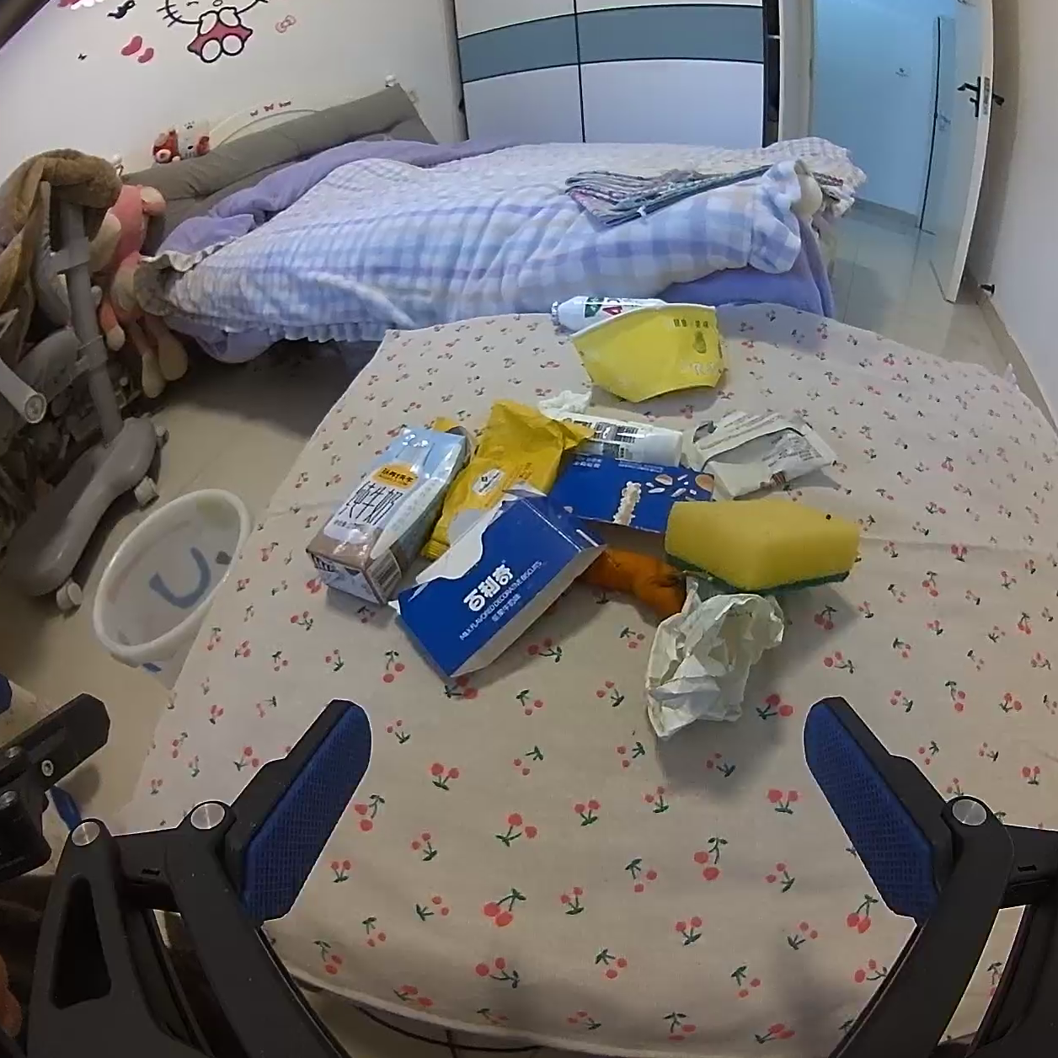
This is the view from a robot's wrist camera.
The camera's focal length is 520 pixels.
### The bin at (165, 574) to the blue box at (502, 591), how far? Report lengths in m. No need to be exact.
0.43 meters

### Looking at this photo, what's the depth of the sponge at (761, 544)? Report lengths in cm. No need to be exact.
21 centimeters

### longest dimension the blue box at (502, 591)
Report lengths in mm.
106 millimeters

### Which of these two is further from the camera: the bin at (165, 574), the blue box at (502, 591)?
the bin

